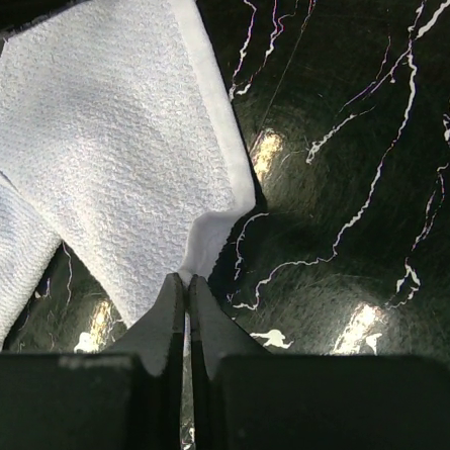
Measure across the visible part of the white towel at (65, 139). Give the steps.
Actual size ≈ 16.8 cm
Edges: (35, 28), (109, 296)
Size in the image = √((109 - 35)² + (296 - 28)²) = 278 px
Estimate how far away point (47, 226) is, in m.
0.265
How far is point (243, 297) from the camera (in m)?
0.208
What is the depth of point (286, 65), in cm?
17.5
